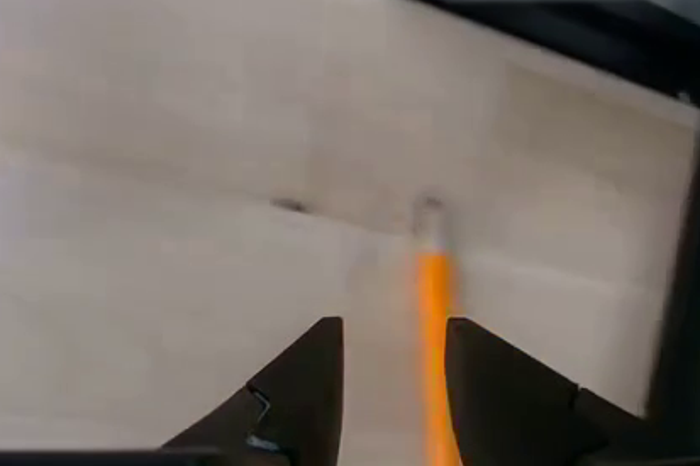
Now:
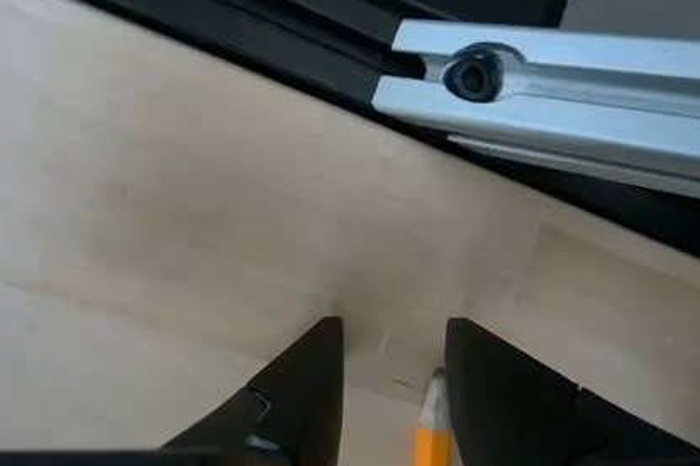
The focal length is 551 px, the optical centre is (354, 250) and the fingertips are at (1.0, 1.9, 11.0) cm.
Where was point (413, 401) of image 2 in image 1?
[403, 234]
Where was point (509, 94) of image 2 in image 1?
out of view
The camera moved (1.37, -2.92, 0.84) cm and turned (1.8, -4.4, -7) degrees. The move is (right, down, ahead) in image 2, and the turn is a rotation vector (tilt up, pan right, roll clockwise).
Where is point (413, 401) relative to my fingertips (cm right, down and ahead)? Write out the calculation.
Same point in image 1: (403, 234)
Lens distortion: small
With the camera's turn undone = (403, 234) rotated by (-1.8, 4.4, 7) degrees = (446, 260)
Parallax in y = 260 − 401 = -141 px
Pixels from centre = 260 − 250 = 10 px
Depth = (focal length × move down − pixels from centre × move ahead) / parallax = (551 × (-2.92) − 10 × 0.84) / (-141) = (-1608.92 − 8.4) / (-141) = -1617.32 / (-141) = 11.5 cm
Right of the camera = (x − centre x) × depth / focal length = (413 − 354) × 11.5 / 551 = 1.2 cm
Down from the camera = (y − centre y) × depth / focal length = (401 − 250) × 11.5 / 551 = 3.2 cm
From the fingertips = (right, down, depth) − fingertips = (1.2, 3.2, 11.5) − (1.0, 1.9, 11.0) = (0.2, 1.3, 0.5) cm
Would closing now pinch that exact spot? maybe
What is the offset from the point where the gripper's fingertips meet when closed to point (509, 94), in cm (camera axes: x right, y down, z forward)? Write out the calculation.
Same point in image 1: out of view, so can't triangulate
Estimated depth ≈ 10.1 cm
Right of the camera = (x − centre x) × depth / focal length = (509 − 354) × 10.1 / 551 = 2.8 cm
Down from the camera = (y − centre y) × depth / focal length = (94 − 250) × 10.1 / 551 = -2.9 cm
From the fingertips = (right, down, depth) − fingertips = (2.8, -2.9, 10.1) − (1.0, 1.9, 11.0) = (1.8, -4.8, -0.9) cm
Would closing now pinch that exact spot? no
